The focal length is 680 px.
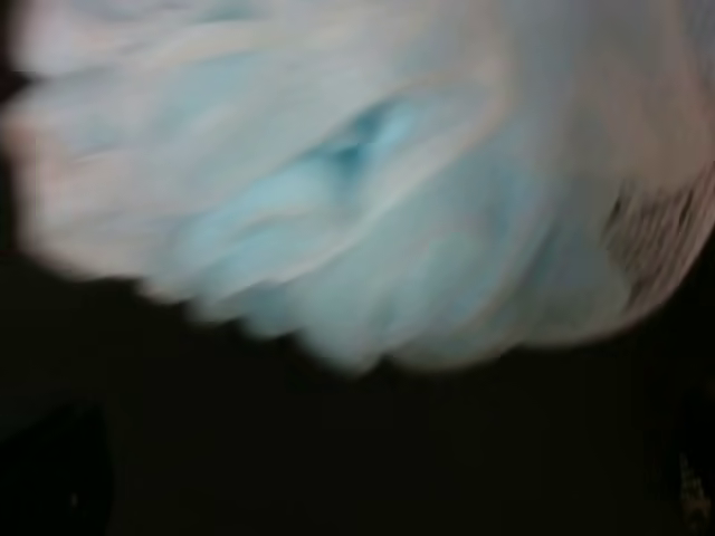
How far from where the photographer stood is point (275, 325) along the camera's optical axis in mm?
228

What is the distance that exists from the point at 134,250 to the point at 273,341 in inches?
2.11

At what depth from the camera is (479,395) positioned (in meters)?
0.248

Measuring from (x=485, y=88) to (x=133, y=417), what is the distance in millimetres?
157

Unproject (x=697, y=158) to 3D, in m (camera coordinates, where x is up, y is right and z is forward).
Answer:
(0.035, 0.112, 0.226)

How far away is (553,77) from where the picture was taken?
211 mm

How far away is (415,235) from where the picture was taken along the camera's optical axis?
219 millimetres

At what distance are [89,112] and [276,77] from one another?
0.179 ft

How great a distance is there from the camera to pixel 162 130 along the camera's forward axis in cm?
20.3

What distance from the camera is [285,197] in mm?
213

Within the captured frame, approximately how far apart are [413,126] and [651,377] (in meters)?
0.132

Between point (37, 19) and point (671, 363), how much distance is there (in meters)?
0.237

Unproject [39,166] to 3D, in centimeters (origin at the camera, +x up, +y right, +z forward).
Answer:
(2.9, -9.3, 20.1)

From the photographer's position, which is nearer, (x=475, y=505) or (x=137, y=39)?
(x=137, y=39)

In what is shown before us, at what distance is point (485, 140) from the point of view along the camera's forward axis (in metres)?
0.213

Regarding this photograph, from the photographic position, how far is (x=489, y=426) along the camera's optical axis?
0.252m

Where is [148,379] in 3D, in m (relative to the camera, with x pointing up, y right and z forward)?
(-0.038, -0.069, 0.228)

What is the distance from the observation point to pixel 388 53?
20.5 cm

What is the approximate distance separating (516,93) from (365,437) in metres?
0.129
